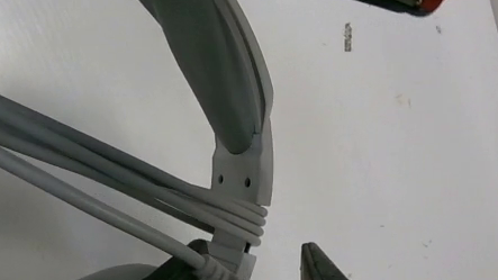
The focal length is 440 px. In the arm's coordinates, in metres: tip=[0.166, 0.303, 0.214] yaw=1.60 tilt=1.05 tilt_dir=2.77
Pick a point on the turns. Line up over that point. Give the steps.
Turns: at (238, 214)
Where the gripper would land: (219, 246)
Gap right in the image ≈ 0.005 m
Gap up in the image ≈ 0.012 m
Image right, in the arm's axes = (cos(yaw), sin(yaw)) = (cos(1.60), sin(1.60)) = (-0.029, 1.000)
Image up, in the arm's axes = (-sin(yaw), cos(yaw)) = (-1.000, -0.029)
Move = gap right × image right + gap up × image up = 0.005 × (-0.029, 1.000) + 0.012 × (-1.000, -0.029) = (-0.012, 0.005) m
Target = tip + move = (0.166, 0.303) + (-0.012, 0.005) = (0.154, 0.308) m
Distance to move = √((-0.012)² + 0.005²) = 0.013 m
Lined up to begin with (within 0.02 m)? 0.013 < 0.02, so yes
